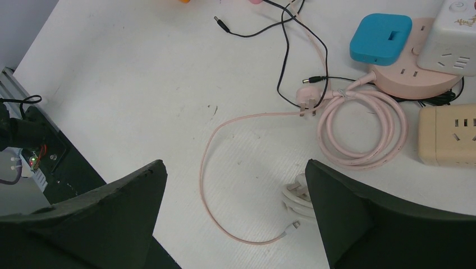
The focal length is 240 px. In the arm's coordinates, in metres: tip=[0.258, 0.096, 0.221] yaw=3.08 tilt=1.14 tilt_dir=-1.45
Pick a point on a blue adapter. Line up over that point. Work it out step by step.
Blue adapter: at (382, 33)
Spot straight below the gripper: (291, 180)
Gap right in the image ≈ 0.124 m
Gap up in the image ≈ 0.168 m
Image right, in the arm's axes = (cos(yaw), sin(yaw)) = (cos(3.08), sin(3.08)) = (-0.998, 0.062)
Image up, in the arm's axes = (-sin(yaw), cos(yaw)) = (-0.062, -0.998)
Move = gap right × image right + gap up × image up = 0.124 × (-0.998, 0.062) + 0.168 × (-0.062, -0.998) = (-0.134, -0.160) m
Goal = tip + move = (0.258, 0.096) + (-0.134, -0.160) = (0.124, -0.064) m
Length of the move = √((-0.134)² + (-0.160)²) = 0.209 m
Lined up to begin with (within 0.02 m)? 0.209 ≥ 0.02, so no
